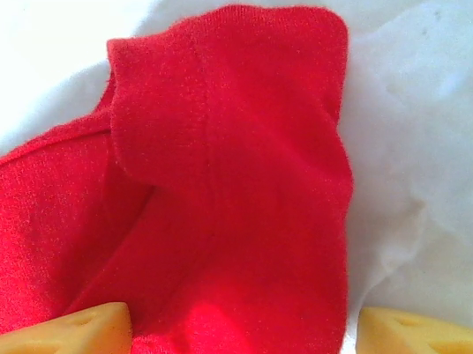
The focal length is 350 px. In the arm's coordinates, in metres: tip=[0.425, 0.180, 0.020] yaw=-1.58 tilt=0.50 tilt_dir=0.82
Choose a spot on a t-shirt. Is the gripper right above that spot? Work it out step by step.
T-shirt: pixel (226, 149)
Spot straight below the gripper: (246, 319)
Error right in the picture ~ -0.001 m
Error up in the picture ~ 0.045 m
Picture right, in the arm's axes = (cos(yaw), sin(yaw)) = (cos(-1.58), sin(-1.58)) = (-0.009, -1.000)
Picture up, in the arm's axes = (-sin(yaw), cos(yaw)) = (1.000, -0.009)
Move = error right * picture right + error up * picture up = -0.001 * (-0.009, -1.000) + 0.045 * (1.000, -0.009) = (0.045, 0.001) m
New position = tip + move = (0.425, 0.180) + (0.045, 0.001) = (0.470, 0.181) m
Length of the move = sqrt(0.045**2 + 0.001**2) = 0.045 m
Lined up (within 0.02 m)? 0.045 >= 0.02, so no
